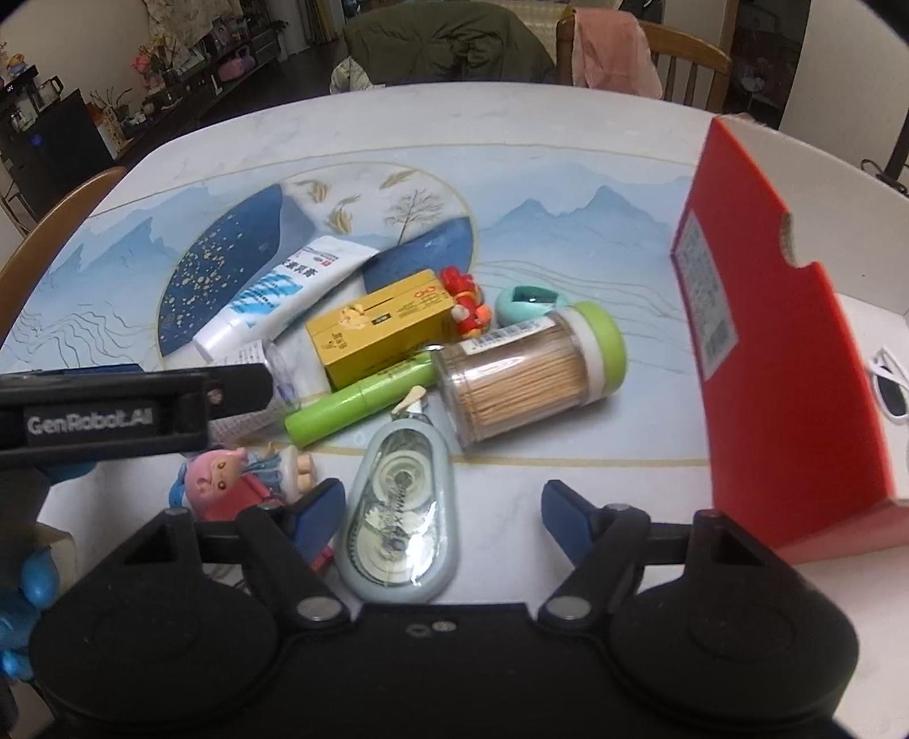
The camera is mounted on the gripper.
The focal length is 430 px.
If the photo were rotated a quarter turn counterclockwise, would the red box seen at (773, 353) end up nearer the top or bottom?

top

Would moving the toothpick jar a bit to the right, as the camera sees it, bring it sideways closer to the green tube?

no

